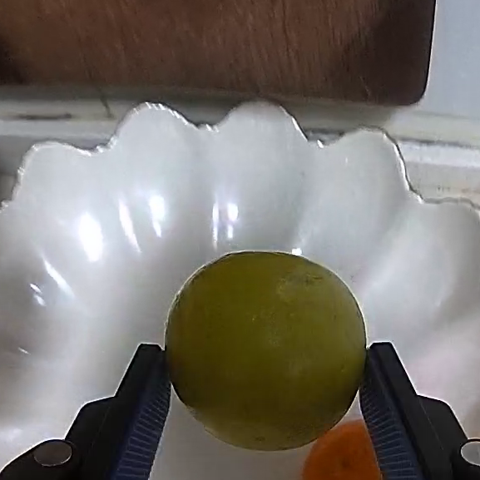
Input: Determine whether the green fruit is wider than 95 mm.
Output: no
